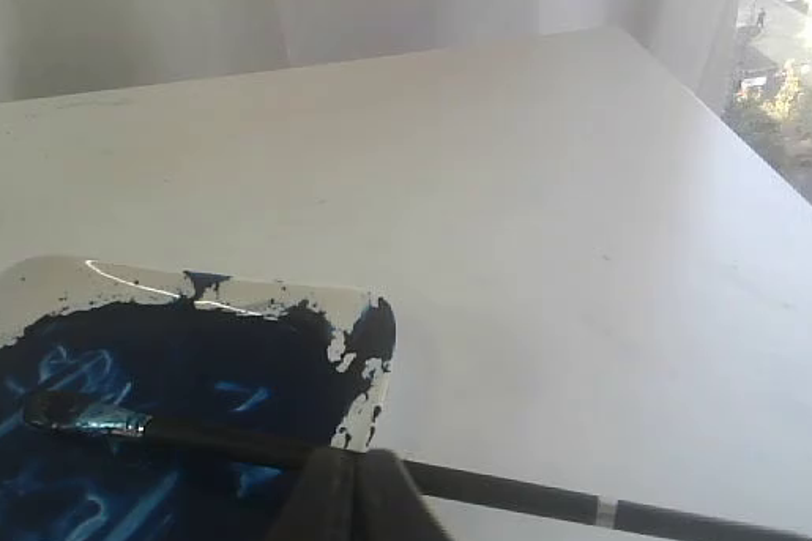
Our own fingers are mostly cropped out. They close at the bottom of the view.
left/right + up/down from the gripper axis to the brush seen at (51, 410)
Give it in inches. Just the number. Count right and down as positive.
[-5.2, 3.9]
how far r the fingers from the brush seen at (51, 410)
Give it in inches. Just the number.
11.0
